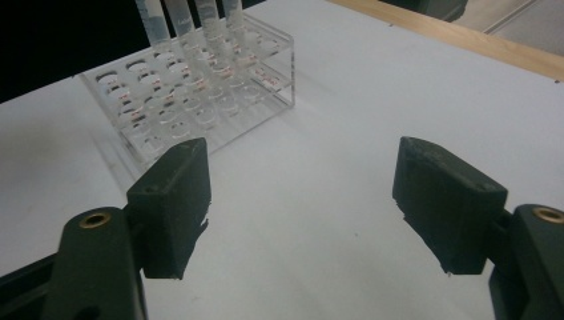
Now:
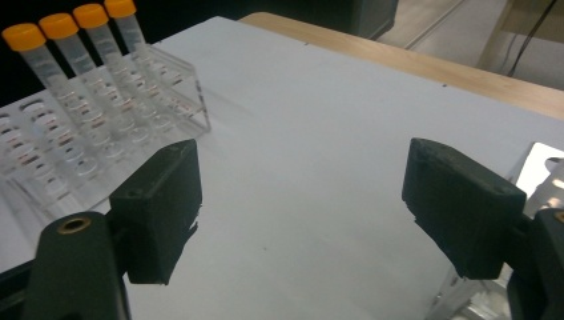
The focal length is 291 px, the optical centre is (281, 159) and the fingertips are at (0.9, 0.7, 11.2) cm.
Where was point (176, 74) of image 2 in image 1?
[273, 44]
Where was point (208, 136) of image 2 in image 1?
[290, 112]
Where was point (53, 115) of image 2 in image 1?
[157, 76]
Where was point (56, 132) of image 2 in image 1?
[159, 93]
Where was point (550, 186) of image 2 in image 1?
out of view
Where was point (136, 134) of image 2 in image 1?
[224, 103]
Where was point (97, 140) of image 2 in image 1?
[188, 105]
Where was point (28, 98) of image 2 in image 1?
[134, 55]
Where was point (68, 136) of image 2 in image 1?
[171, 99]
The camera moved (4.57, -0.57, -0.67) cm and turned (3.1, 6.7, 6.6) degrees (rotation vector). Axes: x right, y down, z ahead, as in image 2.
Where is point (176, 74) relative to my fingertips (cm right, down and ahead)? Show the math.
In image 1: (273, 44)
Lens distortion: small
With the camera's turn undone = (273, 44) rotated by (-3.1, -6.7, -6.6) degrees = (227, 64)
Disparity in x = 227 − 176 = 51 px
Pixels from centre = 227 − 281 = -54 px
Depth = (focal length × move right − pixels from centre × move ahead) / disparity = (291 × 4.57 − (-54) × (-0.67)) / 51 = (1329.87 − 36.18) / 51 = 1293.69 / 51 = 25.4 cm
Right of the camera = (x − centre x) × depth / focal length = (176 − 281) × 25.4 / 291 = -9.2 cm
Down from the camera = (y − centre y) × depth / focal length = (74 − 159) × 25.4 / 291 = -7.4 cm
From the fingertips = (right, down, depth) − fingertips = (-9.2, -7.4, 25.4) − (0.9, 0.7, 11.2) = (-10.1, -8.1, 14.2) cm
If I closed now, would that point be between the fingertips? no
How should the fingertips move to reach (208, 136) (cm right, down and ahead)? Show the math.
In image 1: (290, 112)
Lens distortion: small
With the camera's turn undone = (290, 112) rotated by (-3.1, -6.7, -6.6) degrees = (251, 129)
Disparity in x = 251 − 208 = 43 px
Pixels from centre = 251 − 281 = -30 px
Depth = (focal length × move right − pixels from centre × move ahead) / disparity = (291 × 4.57 − (-30) × (-0.67)) / 43 = (1329.87 − 20.1) / 43 = 1309.77 / 43 = 30.5 cm
Right of the camera = (x − centre x) × depth / focal length = (208 − 281) × 30.5 / 291 = -7.7 cm
Down from the camera = (y − centre y) × depth / focal length = (136 − 159) × 30.5 / 291 = -2.4 cm
From the fingertips = (right, down, depth) − fingertips = (-7.7, -2.4, 30.5) − (0.9, 0.7, 11.2) = (-8.6, -3.1, 19.3) cm
If I closed now, would that point be between the fingertips? no
